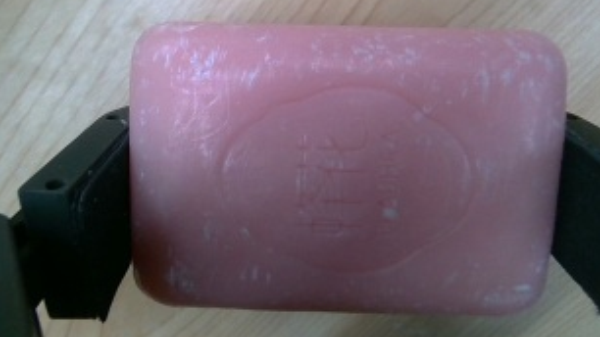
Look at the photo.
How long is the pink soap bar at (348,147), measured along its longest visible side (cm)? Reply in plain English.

Judging from the image, the pink soap bar at (348,147) is about 7.1 centimeters long.

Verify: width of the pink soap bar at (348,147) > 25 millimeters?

Yes

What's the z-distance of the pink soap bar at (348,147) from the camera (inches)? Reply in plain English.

Measured from the camera, the pink soap bar at (348,147) is 2.7 inches away.

